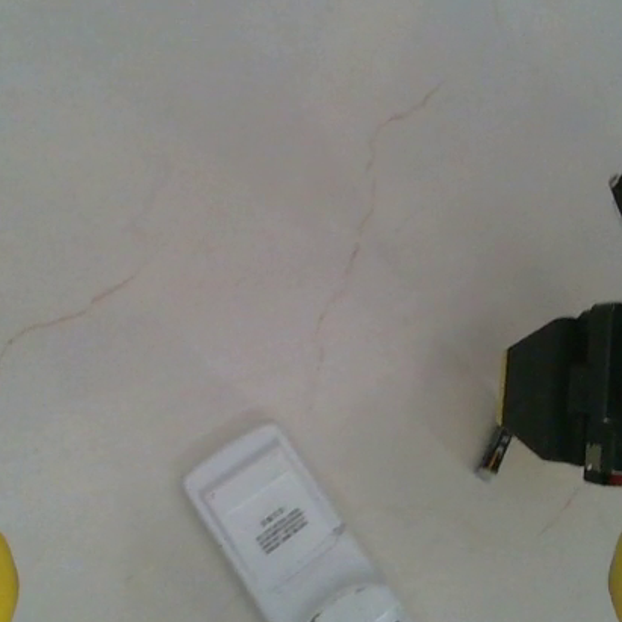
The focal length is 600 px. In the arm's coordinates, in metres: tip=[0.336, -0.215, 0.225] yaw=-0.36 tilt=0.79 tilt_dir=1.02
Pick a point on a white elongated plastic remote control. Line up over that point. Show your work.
White elongated plastic remote control: at (329, 607)
Spot straight below the gripper: (234, 547)
Error right in the picture ≈ 0.043 m
Error up in the picture ≈ -0.026 m
Picture right, in the arm's axes = (cos(yaw), sin(yaw)) = (cos(-0.36), sin(-0.36)) = (0.936, -0.352)
Picture up, in the arm's axes = (-sin(yaw), cos(yaw)) = (0.352, 0.936)
Move = error right × picture right + error up × picture up = 0.043 × (0.936, -0.352) + (-0.026) × (0.352, 0.936) = (0.031, -0.039) m
Goal = tip + move = (0.336, -0.215) + (0.031, -0.039) = (0.367, -0.254) m
Distance to move = √(0.031² + (-0.039)²) = 0.050 m
Lined up before the move (within 0.02 m)? 0.050 ≥ 0.02, so no
